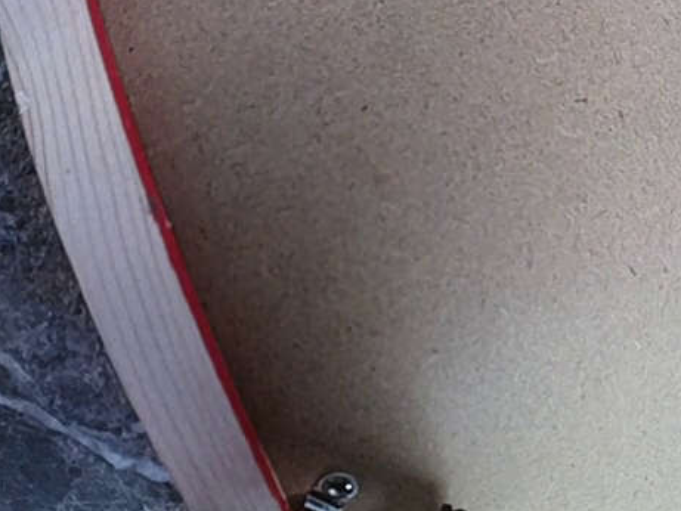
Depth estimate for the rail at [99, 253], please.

The rail at [99, 253] sits about 7.4 centimeters away.

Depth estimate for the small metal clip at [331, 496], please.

The small metal clip at [331, 496] sits about 9.4 centimeters away.

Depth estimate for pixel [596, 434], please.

Pixel [596, 434] sits about 9.9 centimeters away.

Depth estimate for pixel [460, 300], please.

Pixel [460, 300] sits about 9.1 centimeters away.

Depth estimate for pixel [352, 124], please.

Pixel [352, 124] sits about 8.5 centimeters away.

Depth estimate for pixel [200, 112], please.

Pixel [200, 112] sits about 8.3 centimeters away.

